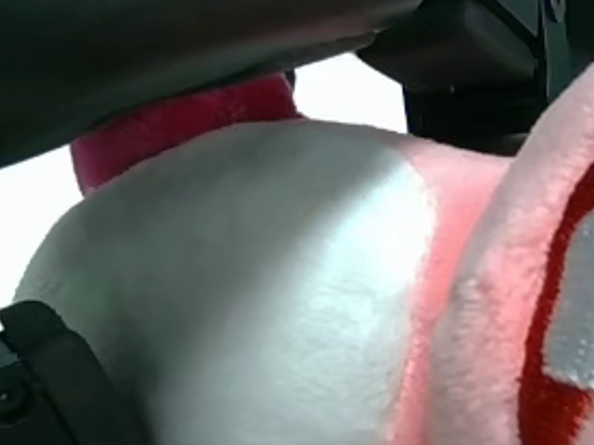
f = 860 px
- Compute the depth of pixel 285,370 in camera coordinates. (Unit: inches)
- Pixel 285,370 sits about 3.5 inches away.
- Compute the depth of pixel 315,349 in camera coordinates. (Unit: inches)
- Pixel 315,349 sits about 3.5 inches away.
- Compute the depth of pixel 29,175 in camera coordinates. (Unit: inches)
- Pixel 29,175 sits about 13.4 inches away.
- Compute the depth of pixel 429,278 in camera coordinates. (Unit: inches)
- Pixel 429,278 sits about 3.5 inches away.
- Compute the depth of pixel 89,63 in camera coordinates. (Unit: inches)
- Pixel 89,63 sits about 2.6 inches away.
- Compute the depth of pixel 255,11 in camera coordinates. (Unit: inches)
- Pixel 255,11 sits about 2.9 inches away.
